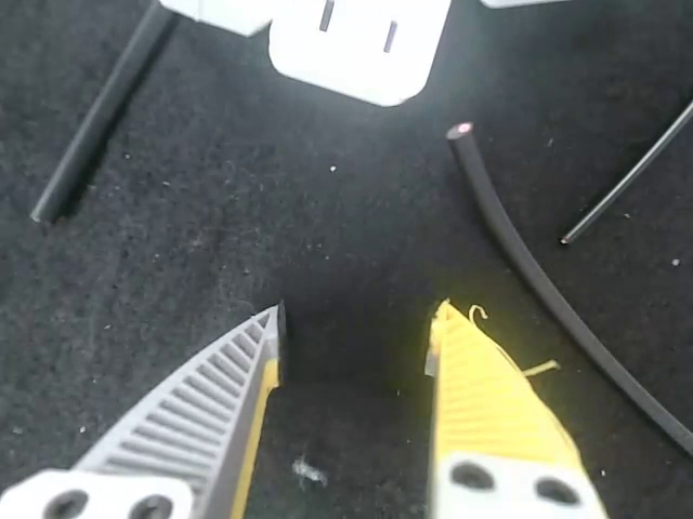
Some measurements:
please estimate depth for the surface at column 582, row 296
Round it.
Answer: 0.12 m
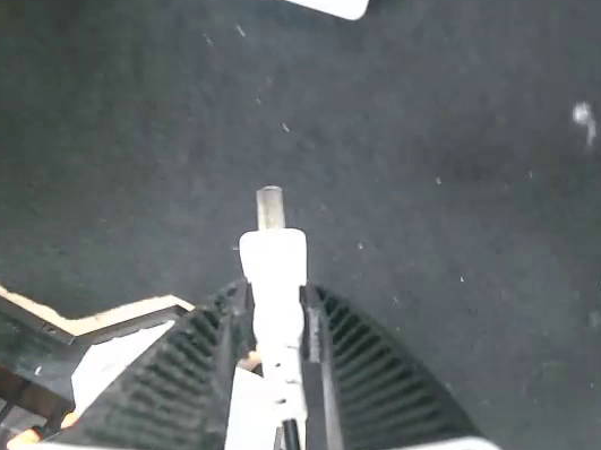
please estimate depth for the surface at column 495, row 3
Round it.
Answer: 0.17 m
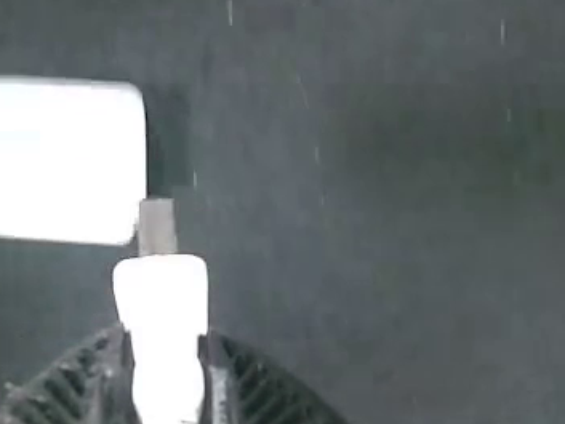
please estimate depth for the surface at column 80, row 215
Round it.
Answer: 0.17 m
